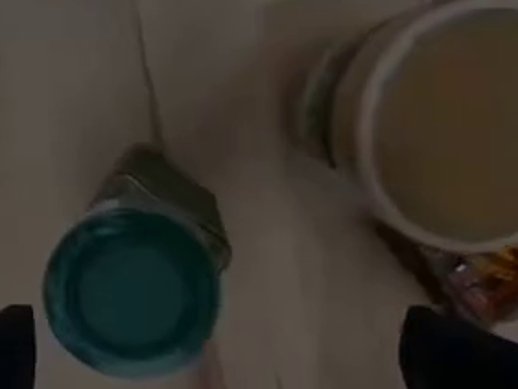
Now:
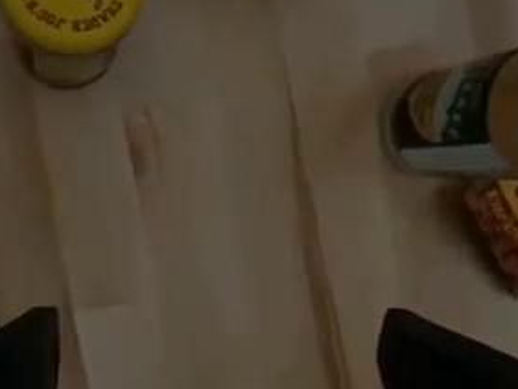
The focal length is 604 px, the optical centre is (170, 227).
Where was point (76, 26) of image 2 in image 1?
out of view
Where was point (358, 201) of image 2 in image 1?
[247, 209]
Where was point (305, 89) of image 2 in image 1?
[169, 57]
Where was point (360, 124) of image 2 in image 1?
[250, 104]
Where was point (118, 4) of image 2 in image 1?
out of view
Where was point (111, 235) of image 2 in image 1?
out of view
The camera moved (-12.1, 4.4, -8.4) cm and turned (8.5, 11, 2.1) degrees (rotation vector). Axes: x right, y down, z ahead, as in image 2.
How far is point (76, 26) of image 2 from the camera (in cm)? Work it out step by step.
Same point in image 1: out of view, so can't triangulate
Depth by eye ≈ 19.5 cm
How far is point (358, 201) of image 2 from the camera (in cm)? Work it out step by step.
Same point in image 1: (247, 209)
Lens distortion: small
Corrected for the turn = (247, 209) rotated by (-8.5, -11, -2.1) degrees = (131, 298)
Shift in x = 131 − 358 = -227 px
Pixels from centre = 131 − 170 = -39 px
Depth = (focal length × move right − pixels from centre × move ahead) / shift = (604 × (-12.1) − (-39) × (-8.4)) / (-227) = (-7308.4 − 327.6) / (-227) = -7636 / (-227) = 33.6 cm
